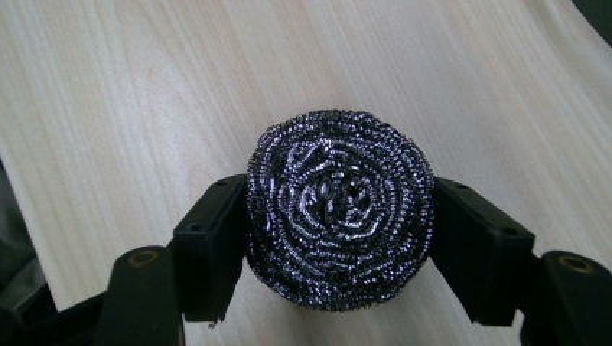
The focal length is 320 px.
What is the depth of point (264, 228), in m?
0.071
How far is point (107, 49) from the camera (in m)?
0.128
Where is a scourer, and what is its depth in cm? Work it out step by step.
Location: (341, 202)
Edge pixels: (340, 111), (340, 310)
Size in pixels = 310 - 111 = 199 px
True size ≈ 4.7 cm
Distance = focal length · true size / size in pixels = 320 · 4.7 / 199 = 7.6 cm
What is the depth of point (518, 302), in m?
0.067
